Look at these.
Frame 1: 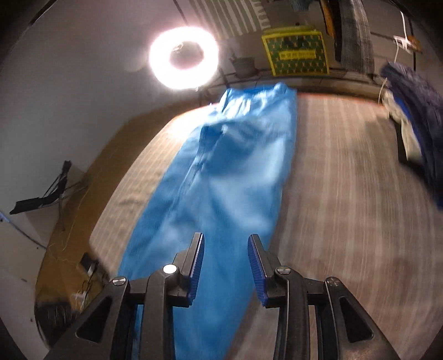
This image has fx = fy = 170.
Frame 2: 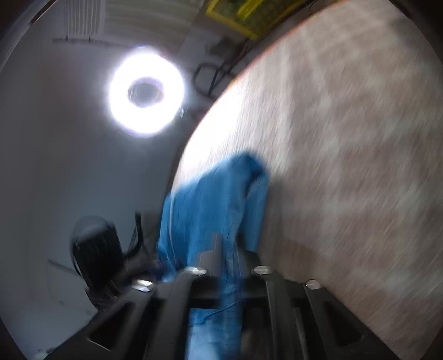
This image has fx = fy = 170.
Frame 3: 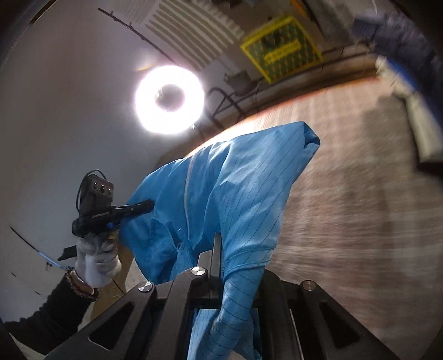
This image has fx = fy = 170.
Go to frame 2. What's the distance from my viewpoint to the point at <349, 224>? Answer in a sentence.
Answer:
The camera is separated from the point at <349, 224> by 6.9 centimetres.
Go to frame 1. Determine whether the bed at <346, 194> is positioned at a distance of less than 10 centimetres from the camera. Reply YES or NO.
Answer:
NO.
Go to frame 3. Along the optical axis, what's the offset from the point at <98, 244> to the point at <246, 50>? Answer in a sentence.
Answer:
The difference in camera distance, the point at <246, 50> minus the point at <98, 244>, is 48.3 centimetres.
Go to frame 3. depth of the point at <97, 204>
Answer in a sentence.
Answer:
Measured from the camera, the point at <97, 204> is 21.5 centimetres away.
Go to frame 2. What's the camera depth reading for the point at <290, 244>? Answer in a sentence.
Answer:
The camera's distance to the point at <290, 244> comes out to 10.2 centimetres.
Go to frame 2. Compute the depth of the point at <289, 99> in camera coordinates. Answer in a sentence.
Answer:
The camera is separated from the point at <289, 99> by 13.2 centimetres.
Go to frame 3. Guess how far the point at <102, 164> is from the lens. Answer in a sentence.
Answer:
The point at <102, 164> appears at a camera distance of 195.0 centimetres.
